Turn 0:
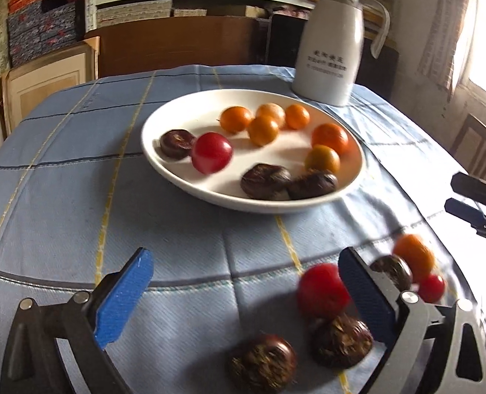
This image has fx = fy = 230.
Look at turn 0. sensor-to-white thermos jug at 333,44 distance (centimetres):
35
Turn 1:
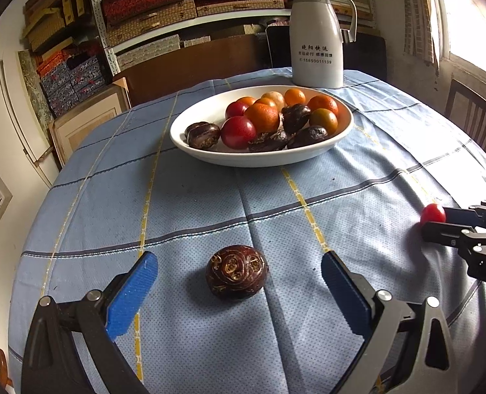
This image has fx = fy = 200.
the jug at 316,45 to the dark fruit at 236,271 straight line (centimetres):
49
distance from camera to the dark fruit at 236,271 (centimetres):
12
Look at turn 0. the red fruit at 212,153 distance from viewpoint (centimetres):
20
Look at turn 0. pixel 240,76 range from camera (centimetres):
50
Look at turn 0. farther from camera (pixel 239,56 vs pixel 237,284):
pixel 239,56
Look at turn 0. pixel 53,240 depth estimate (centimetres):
15
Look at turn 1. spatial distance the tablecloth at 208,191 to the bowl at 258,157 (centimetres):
7
